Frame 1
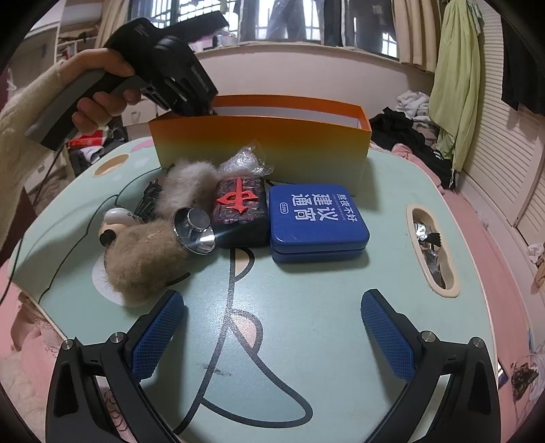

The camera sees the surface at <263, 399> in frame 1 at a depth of 9 cm.
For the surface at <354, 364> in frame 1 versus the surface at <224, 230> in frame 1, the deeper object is the surface at <224, 230> in frame 1.
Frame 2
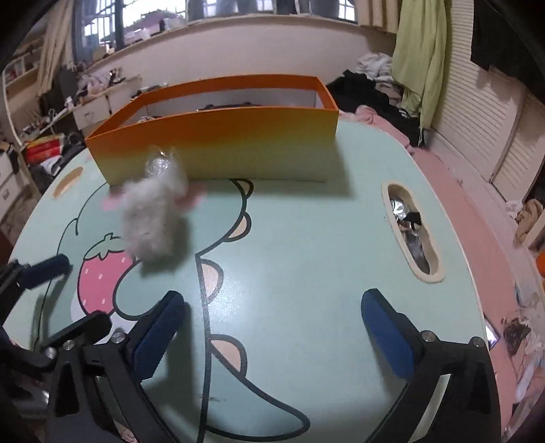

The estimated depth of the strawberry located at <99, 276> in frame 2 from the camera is 16 cm.
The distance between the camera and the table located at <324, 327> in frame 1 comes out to 11 cm.
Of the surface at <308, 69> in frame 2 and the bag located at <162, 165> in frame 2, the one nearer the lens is the bag located at <162, 165> in frame 2.
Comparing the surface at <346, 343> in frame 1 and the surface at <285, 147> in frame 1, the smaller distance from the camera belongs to the surface at <346, 343> in frame 1.
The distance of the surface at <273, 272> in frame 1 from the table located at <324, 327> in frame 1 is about 5 cm.
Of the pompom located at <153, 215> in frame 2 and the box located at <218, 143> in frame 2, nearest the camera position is the pompom.
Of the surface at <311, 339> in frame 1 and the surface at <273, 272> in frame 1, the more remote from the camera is the surface at <273, 272> in frame 1.
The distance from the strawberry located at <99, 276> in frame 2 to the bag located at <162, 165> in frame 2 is 14 cm.
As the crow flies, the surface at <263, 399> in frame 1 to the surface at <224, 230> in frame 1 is 11 cm.
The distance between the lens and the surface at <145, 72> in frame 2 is 119 cm.
